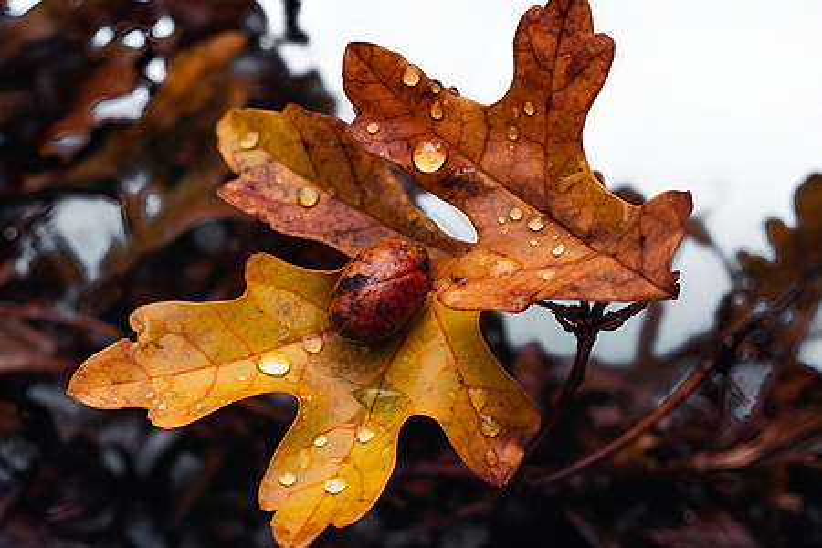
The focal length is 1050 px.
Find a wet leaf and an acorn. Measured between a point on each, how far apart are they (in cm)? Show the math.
Wet leaf: at (318, 183), depth ~ 17.6 cm
Acorn: at (380, 291), depth ~ 16.6 cm
Offset in the image plane ~ 2.1 cm
Depth offset = 17.6 - 16.6 = 1.0 cm
Straight-line distance = sqrt(offset in the image plane**2 + depth offset**2) = sqrt(2.1**2 + 1.0**2) = 2.3 cm
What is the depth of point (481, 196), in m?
0.17
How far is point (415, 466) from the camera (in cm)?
23.2
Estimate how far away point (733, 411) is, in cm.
22.7
